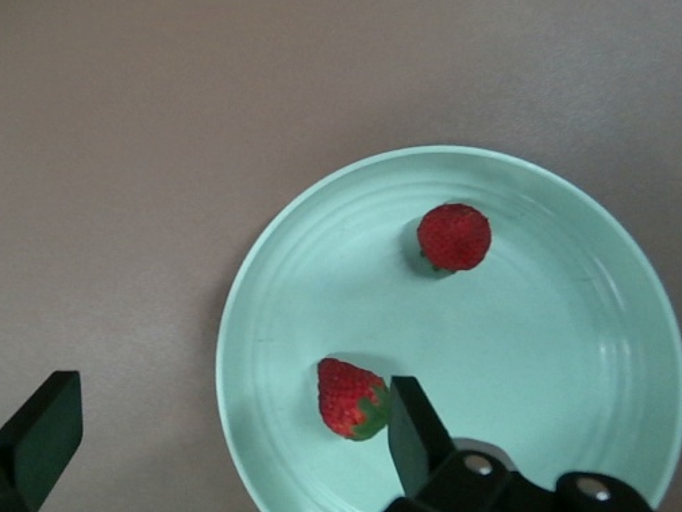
does the tool need to go right to center on the red strawberry near 353,393 Answer: Yes
Does the plate near 544,353 appear on the left or right relative to the tool tip? Answer: right
What's the approach-axis offset to the plate near 544,353 from the fingertips in inches? Answer: 3.0
In gripper-forward terms, how far away is the red strawberry near 353,393 from the tips in inches? Answer: 2.2
